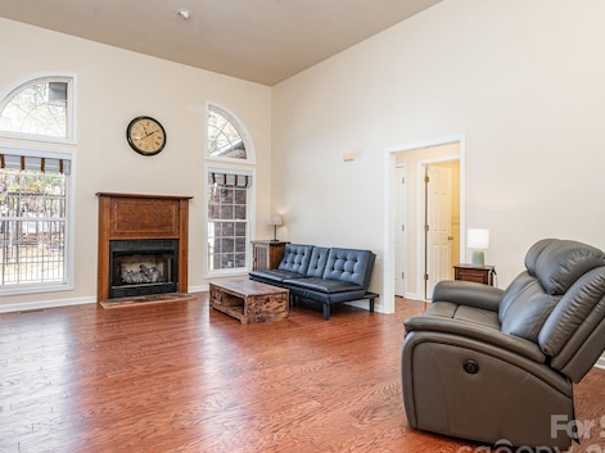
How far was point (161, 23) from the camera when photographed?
4824 millimetres

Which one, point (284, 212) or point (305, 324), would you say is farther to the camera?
point (284, 212)

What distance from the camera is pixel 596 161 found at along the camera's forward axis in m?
3.46

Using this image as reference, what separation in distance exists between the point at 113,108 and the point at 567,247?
5.60 metres

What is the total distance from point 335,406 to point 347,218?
3.40m

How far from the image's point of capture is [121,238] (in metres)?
5.48

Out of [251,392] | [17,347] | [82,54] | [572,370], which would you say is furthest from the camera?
[82,54]

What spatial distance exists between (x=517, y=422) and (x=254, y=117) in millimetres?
6063

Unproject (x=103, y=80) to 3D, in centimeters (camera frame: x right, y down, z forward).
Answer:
(-287, -211, 539)

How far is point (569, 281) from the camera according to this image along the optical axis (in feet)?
7.19

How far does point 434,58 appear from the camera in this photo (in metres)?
4.62

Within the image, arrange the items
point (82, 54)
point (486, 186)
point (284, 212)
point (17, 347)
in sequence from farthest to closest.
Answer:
point (284, 212), point (82, 54), point (486, 186), point (17, 347)

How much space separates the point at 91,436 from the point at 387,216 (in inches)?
159

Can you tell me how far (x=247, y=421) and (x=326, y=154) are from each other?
14.4ft

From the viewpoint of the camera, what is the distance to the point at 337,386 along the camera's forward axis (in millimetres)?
2874

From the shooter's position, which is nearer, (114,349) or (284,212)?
(114,349)

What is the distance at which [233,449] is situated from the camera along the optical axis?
6.73 ft

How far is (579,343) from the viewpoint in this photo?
76.7 inches

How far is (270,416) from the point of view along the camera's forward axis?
2410 millimetres

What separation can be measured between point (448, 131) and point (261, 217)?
3.67 meters

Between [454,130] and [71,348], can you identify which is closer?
[71,348]

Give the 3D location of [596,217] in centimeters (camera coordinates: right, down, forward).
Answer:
(242, -8, 346)

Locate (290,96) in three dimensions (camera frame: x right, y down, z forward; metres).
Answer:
(-0.22, -2.25, 6.76)
